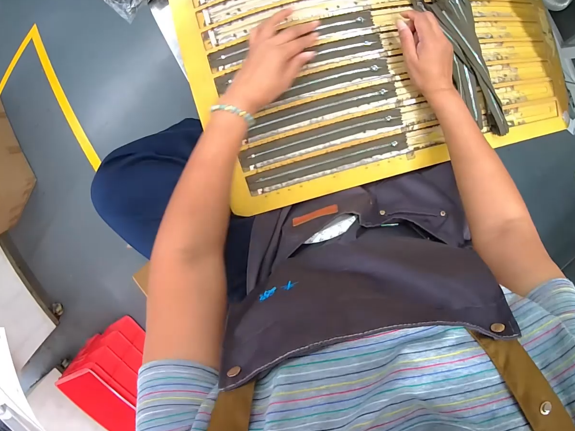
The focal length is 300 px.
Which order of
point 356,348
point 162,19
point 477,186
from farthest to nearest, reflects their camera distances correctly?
point 162,19, point 477,186, point 356,348

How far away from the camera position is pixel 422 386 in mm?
174

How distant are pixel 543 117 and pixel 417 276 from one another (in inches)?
19.04

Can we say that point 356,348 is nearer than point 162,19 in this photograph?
Yes

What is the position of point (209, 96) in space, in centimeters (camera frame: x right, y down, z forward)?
(-11.9, -17.8, 40.8)

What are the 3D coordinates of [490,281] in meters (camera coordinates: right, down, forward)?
(0.177, 0.060, 0.210)

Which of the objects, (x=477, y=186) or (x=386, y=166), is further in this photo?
(x=386, y=166)

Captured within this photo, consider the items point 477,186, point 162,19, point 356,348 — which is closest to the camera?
point 356,348

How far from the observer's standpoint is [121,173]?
14.96 inches

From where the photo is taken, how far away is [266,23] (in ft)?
1.15

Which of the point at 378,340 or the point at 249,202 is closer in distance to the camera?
the point at 378,340

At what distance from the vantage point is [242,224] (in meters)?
0.47

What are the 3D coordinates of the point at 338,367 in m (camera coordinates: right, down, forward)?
(0.036, 0.114, 0.197)

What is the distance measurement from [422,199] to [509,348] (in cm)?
30.2

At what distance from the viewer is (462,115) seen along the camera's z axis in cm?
34.1

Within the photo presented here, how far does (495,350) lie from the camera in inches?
6.43

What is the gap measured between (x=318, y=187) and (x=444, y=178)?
214 millimetres

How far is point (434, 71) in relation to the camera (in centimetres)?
34.4

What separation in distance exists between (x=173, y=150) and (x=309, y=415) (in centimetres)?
39.5

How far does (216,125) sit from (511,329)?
0.37 metres

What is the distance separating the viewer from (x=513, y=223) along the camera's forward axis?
288 mm

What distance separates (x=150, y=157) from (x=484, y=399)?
480 mm

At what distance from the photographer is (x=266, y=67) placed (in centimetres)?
35.2
